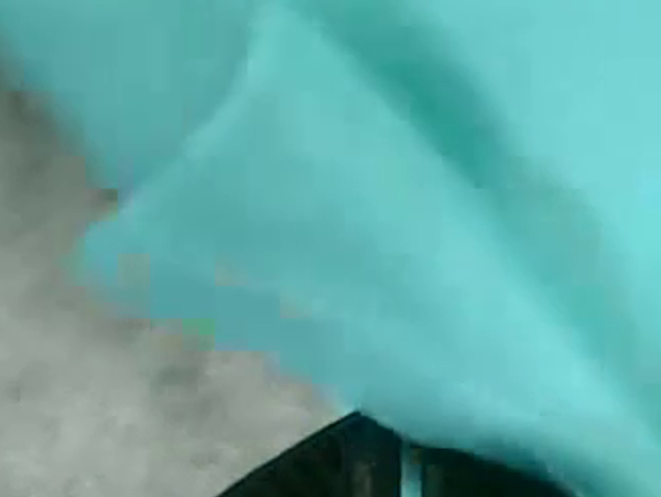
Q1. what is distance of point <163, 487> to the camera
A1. About 166 mm

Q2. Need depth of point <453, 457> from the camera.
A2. About 124 mm

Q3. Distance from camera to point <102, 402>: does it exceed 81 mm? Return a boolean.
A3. True

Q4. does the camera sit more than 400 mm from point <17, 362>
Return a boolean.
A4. False

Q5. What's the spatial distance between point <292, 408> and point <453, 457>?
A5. About 34 mm

